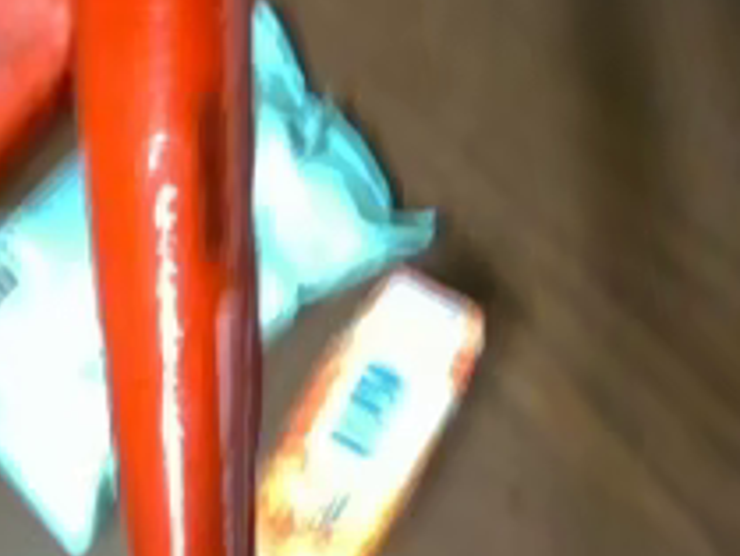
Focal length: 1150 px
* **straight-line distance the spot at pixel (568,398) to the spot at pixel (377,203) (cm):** 7.5
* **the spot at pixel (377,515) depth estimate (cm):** 25.9
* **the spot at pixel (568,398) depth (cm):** 32.3
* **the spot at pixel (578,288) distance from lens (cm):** 33.0
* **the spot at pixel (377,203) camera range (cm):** 30.8
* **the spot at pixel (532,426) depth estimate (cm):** 32.1
